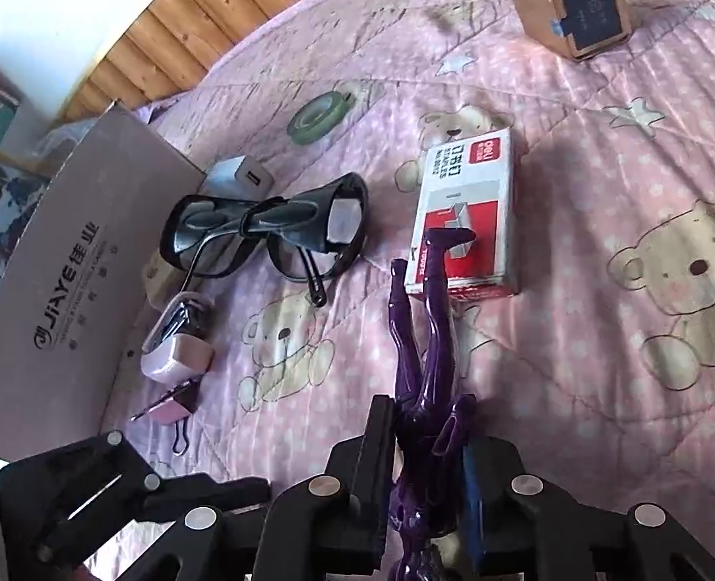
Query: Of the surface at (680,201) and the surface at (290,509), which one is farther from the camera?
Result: surface at (680,201)
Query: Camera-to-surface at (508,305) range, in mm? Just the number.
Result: 132
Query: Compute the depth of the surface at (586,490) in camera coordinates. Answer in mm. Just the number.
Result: 90
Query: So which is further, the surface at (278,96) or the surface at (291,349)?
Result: surface at (278,96)
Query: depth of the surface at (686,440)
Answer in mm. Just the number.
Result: 78
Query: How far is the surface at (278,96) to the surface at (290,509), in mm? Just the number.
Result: 386
